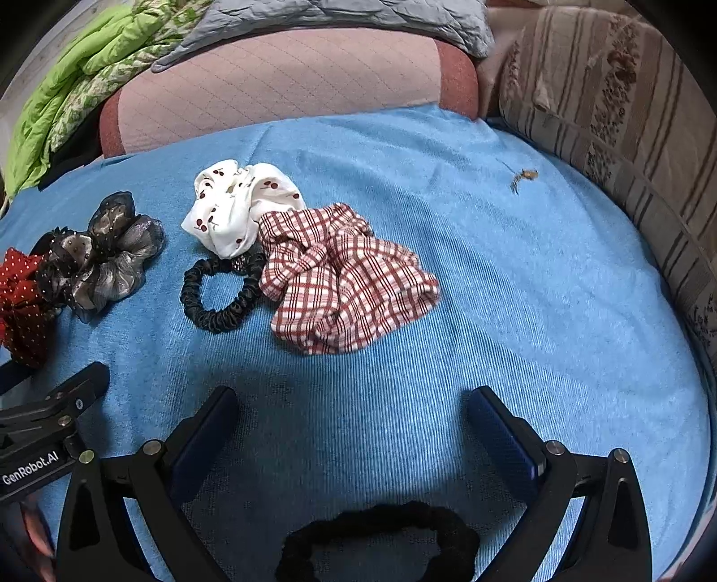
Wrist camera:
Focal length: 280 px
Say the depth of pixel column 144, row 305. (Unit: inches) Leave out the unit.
5.2
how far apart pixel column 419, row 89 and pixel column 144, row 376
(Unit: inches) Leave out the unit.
21.6
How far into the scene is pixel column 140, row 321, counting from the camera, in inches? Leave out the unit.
5.0
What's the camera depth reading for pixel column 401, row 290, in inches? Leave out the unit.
4.3
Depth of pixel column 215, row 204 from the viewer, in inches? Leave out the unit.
5.1
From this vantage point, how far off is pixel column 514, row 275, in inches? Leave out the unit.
5.8
